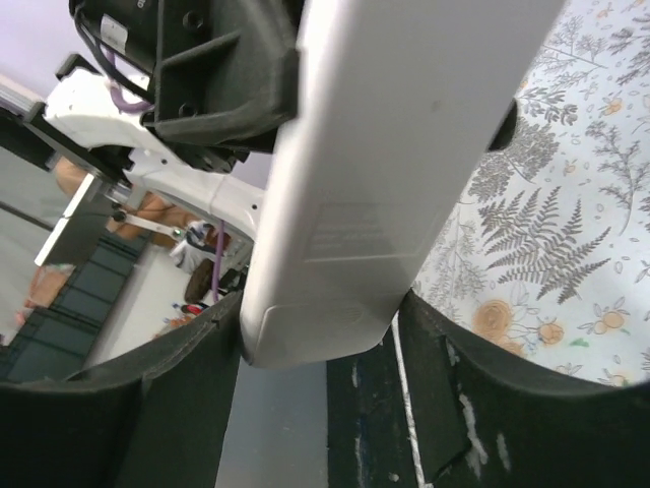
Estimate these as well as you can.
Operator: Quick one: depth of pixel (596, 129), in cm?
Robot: 37
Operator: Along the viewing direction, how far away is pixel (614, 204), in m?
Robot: 0.32
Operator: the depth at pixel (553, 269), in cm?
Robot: 33
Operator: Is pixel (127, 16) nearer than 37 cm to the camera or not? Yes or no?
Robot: Yes.
